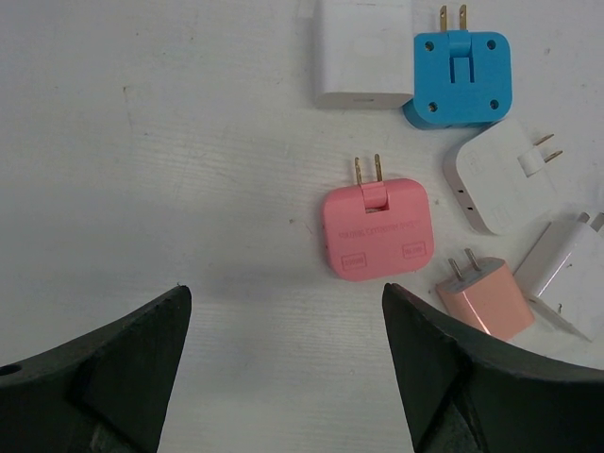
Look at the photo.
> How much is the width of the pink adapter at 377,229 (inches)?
I'd put it at 2.5 in.
